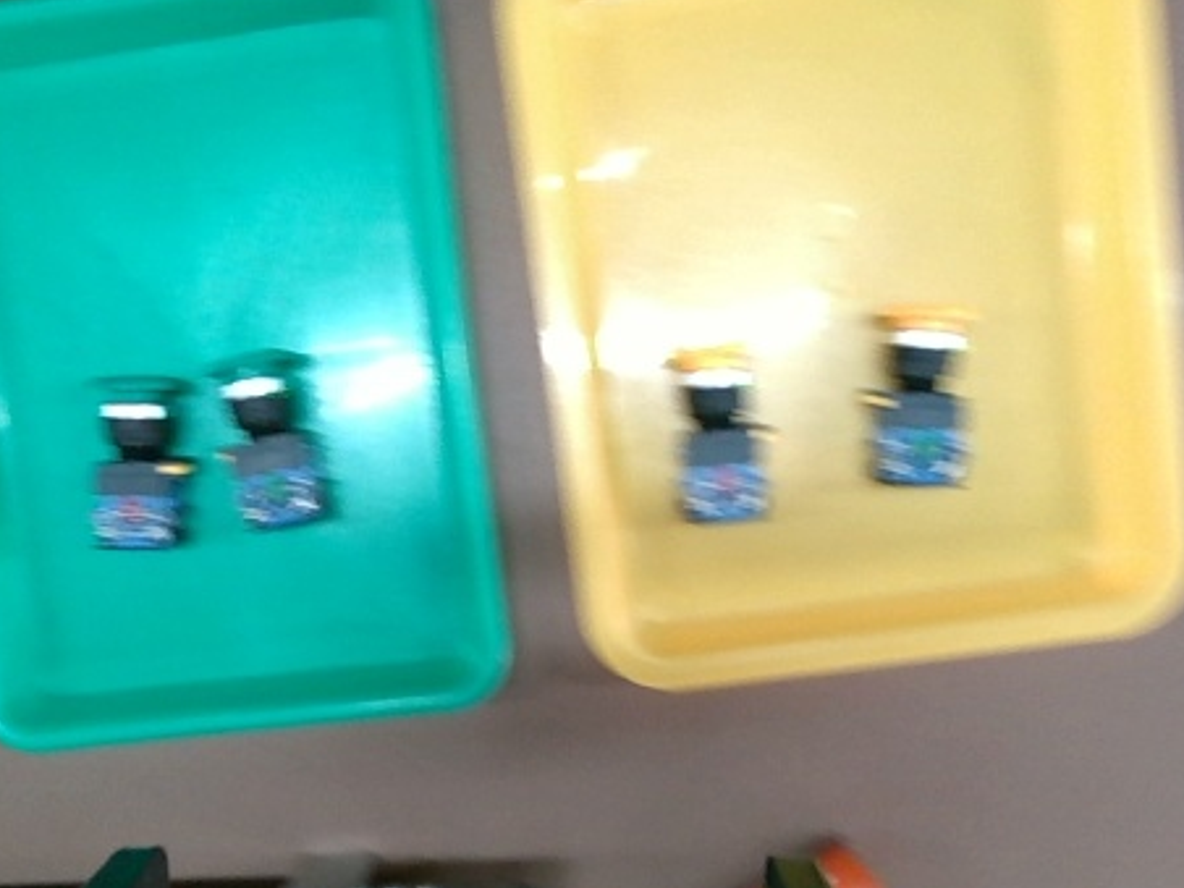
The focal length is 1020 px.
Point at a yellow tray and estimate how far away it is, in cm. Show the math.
Position in the image: (813, 103)
Edges: (540, 308), (1175, 232)
Apparent size = √((1175 − 540)² + (308 − 232)²) = 640 px
Real size ≈ 27.1 cm
Depth = focal length × real size ÷ apparent size = 1020 × 27.1 ÷ 640 = 43.2 cm
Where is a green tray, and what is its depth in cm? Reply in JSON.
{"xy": [174, 174], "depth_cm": 46.6}
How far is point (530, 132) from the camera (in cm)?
43.3
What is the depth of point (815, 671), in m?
0.449
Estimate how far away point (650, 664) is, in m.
0.452
